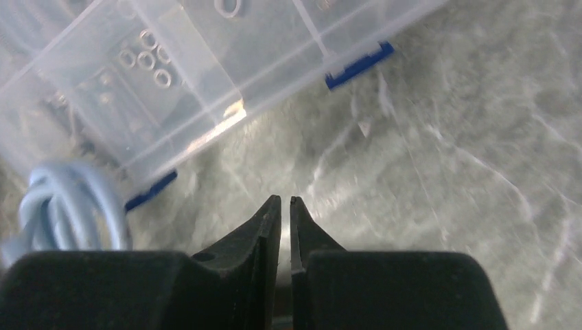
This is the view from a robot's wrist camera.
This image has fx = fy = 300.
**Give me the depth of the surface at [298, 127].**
163 mm.

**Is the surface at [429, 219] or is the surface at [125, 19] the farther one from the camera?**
The surface at [429, 219].

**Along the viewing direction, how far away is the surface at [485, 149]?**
157 mm.

